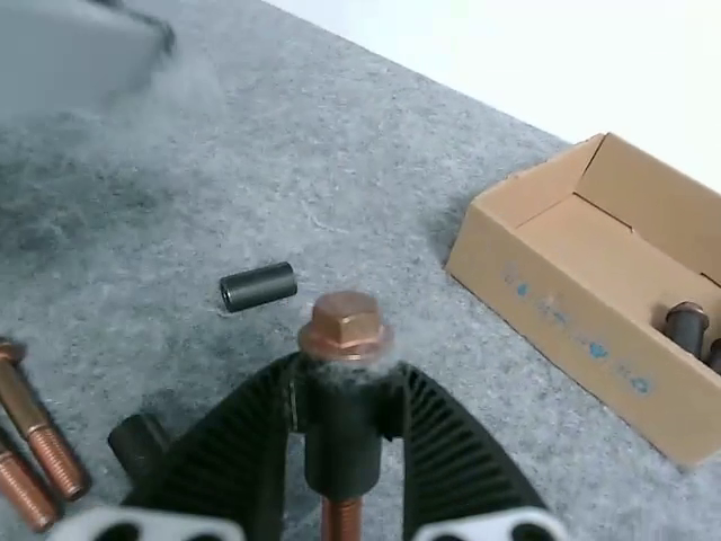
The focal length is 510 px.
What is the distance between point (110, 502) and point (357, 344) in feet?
0.425

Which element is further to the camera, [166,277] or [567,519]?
[166,277]

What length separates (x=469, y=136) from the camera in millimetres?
407

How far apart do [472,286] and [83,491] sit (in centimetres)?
19.7

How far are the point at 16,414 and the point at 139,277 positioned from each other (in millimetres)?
80

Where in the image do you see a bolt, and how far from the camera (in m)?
[344,326], 0.104 m

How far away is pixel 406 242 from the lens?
30.1cm

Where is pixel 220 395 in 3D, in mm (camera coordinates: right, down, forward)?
(-64, 52, 211)

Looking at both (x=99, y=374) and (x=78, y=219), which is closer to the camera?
(x=99, y=374)

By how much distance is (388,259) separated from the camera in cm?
28.8

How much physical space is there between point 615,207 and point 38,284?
34.1 centimetres

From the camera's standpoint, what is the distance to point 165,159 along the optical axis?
12.37 inches

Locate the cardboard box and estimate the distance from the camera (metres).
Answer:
(563,302), 0.237 metres

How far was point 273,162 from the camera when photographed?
1.093ft

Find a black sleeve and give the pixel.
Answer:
[338, 434]

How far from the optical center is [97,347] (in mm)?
217

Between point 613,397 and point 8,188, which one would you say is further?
point 8,188

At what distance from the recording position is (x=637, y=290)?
0.306 m

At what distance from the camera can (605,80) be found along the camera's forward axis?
394 millimetres

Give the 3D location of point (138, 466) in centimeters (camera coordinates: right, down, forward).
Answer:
(-8.2, 6.7, 17.6)
